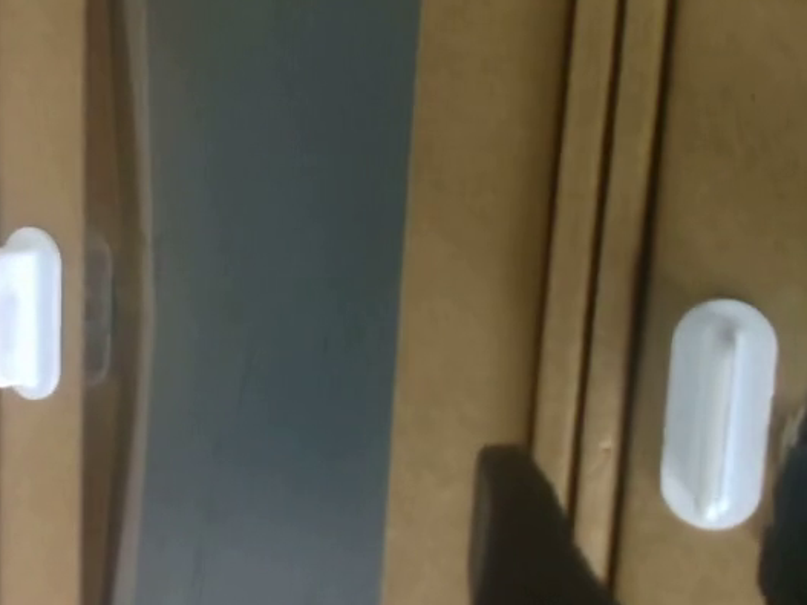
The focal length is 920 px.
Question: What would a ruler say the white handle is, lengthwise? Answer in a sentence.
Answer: It's 3.9 cm long.

